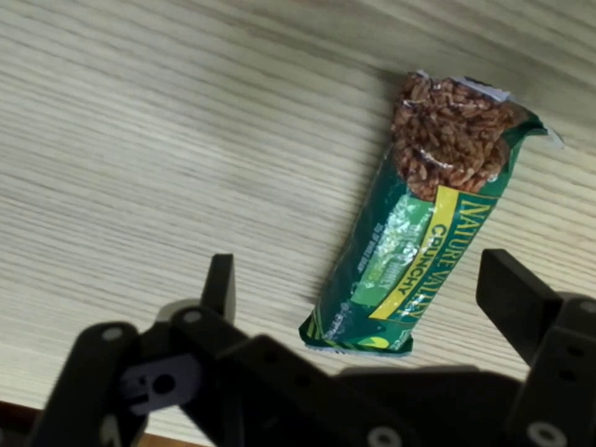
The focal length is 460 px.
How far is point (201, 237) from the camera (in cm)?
20.3
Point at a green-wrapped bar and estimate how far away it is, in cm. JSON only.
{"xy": [411, 238], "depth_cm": 16.8}
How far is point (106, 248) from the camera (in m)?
0.21
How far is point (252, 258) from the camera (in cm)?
20.8
